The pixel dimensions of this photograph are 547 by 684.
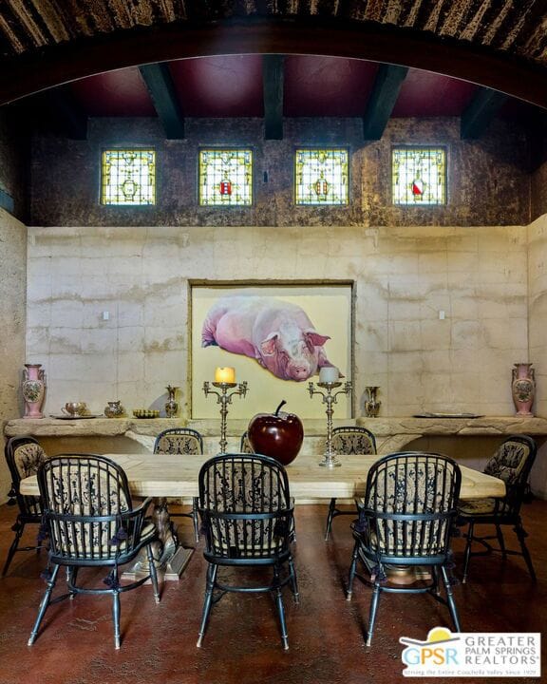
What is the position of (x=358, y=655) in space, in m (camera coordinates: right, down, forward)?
(0.41, 1.51, 2.39)

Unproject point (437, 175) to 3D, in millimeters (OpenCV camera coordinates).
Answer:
(2111, -2147, 6418)

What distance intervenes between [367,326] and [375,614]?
158 inches

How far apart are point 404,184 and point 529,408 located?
10.4 feet

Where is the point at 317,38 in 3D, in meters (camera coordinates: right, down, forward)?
(0.14, -0.97, 1.59)

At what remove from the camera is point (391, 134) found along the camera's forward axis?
21.0 ft

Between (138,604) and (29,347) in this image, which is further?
(29,347)

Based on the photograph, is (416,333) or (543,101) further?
(416,333)

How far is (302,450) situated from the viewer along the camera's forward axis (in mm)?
5762

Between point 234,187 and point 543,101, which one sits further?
point 234,187

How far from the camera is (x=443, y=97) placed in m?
5.98

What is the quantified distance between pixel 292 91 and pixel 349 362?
333 centimetres

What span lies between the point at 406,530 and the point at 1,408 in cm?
482

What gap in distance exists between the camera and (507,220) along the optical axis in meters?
6.35

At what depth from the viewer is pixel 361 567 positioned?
3551 mm

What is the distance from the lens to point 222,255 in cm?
618

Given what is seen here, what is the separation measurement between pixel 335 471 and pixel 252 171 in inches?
174

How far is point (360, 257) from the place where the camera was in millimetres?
6176

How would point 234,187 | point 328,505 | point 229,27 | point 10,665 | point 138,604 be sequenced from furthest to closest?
point 234,187, point 328,505, point 138,604, point 10,665, point 229,27

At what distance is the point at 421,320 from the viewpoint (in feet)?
20.2

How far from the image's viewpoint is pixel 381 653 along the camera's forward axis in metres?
2.42

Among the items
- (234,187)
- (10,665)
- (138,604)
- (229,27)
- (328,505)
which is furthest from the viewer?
(234,187)

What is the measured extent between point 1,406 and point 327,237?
14.0 ft
